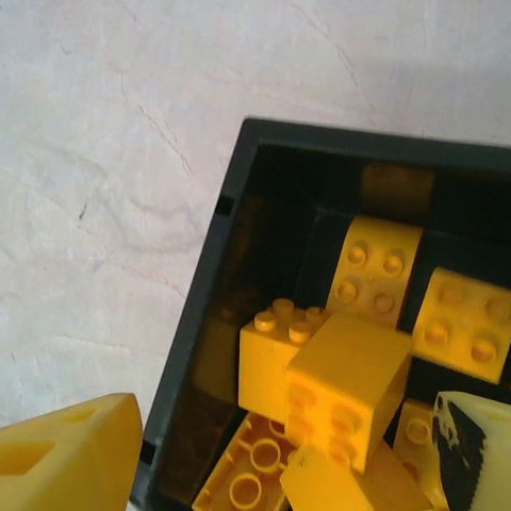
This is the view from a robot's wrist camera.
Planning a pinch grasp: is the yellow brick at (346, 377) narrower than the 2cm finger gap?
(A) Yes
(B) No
B
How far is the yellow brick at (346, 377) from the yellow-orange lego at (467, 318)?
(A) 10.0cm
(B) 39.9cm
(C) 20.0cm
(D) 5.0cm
D
